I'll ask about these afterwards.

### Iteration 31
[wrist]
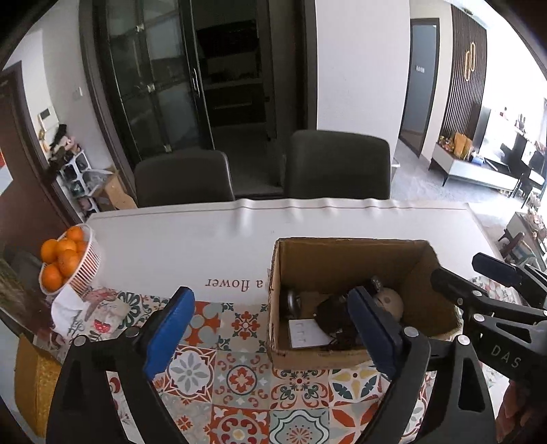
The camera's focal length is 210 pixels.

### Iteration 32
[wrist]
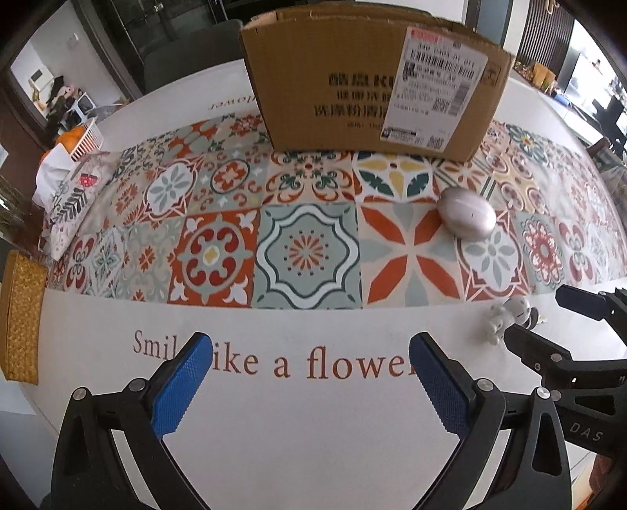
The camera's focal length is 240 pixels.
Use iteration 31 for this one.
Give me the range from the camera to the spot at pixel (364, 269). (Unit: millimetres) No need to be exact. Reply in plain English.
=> 304 mm.
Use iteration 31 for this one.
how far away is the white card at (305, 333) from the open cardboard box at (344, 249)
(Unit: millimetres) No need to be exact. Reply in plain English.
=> Roughly 145 mm in a straight line.
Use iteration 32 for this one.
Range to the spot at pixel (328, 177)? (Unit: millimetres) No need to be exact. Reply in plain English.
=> Estimated at 236 mm.
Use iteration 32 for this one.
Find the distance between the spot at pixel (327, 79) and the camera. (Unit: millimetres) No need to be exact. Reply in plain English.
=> 157 mm.
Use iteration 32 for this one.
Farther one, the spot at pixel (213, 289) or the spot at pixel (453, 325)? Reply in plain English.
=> Farther: the spot at pixel (213, 289)
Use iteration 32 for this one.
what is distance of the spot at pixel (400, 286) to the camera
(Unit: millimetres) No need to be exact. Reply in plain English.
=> Roughly 190 mm from the viewpoint.
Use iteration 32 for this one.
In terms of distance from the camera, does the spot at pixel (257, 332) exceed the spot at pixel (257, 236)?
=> no
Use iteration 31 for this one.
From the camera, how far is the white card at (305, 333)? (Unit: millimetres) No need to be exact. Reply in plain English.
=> Maybe 300 mm.
